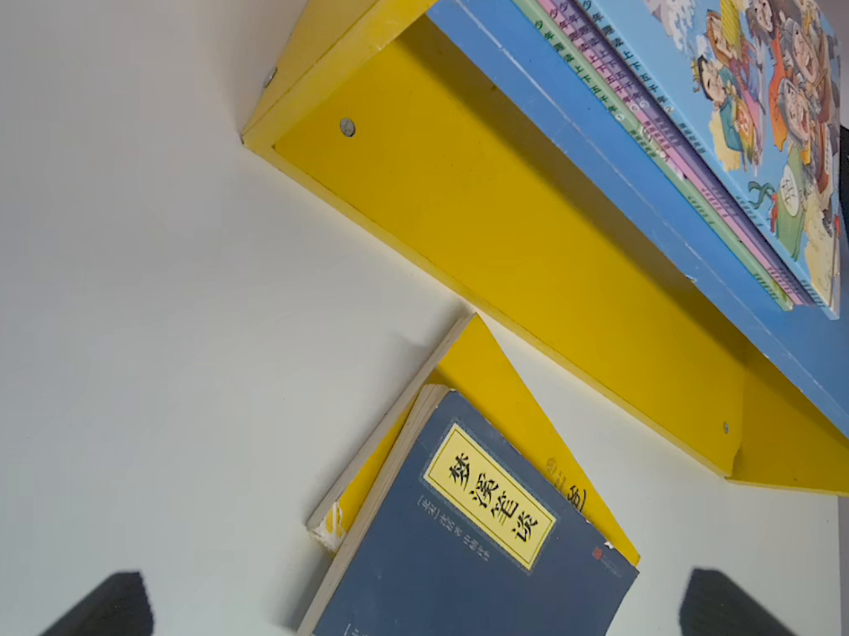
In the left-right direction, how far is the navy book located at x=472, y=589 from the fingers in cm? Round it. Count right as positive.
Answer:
+3
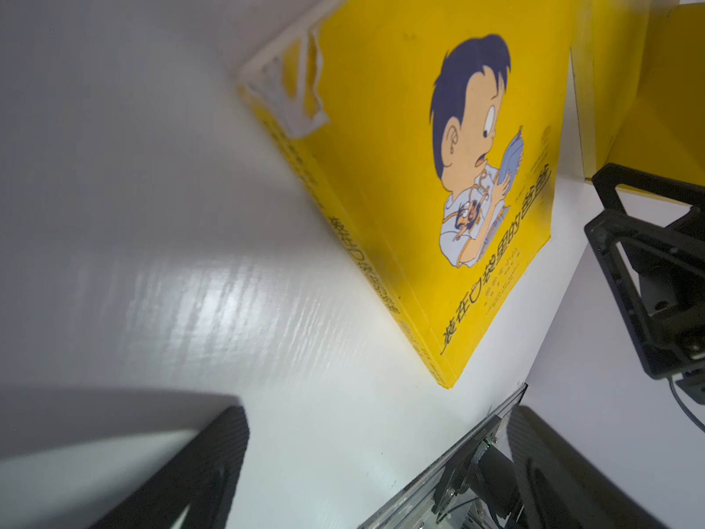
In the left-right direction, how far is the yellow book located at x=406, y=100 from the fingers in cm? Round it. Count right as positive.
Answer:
+1
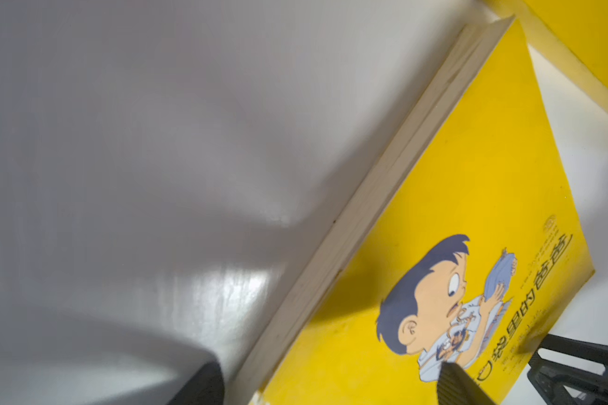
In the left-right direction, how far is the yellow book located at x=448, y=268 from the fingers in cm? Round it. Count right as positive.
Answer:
+5
